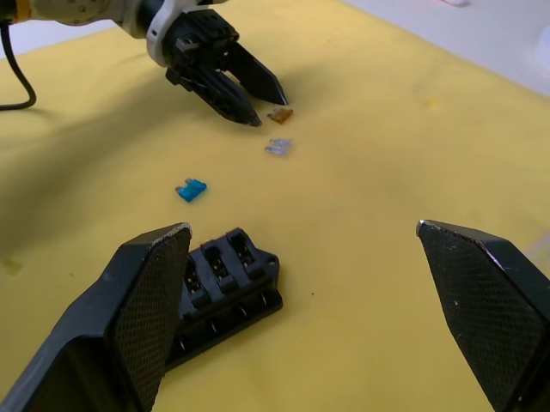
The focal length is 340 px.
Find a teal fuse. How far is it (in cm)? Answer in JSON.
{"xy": [187, 192], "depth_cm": 25.5}
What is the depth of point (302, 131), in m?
0.304
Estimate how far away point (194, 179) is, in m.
0.264
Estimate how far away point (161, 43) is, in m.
0.287
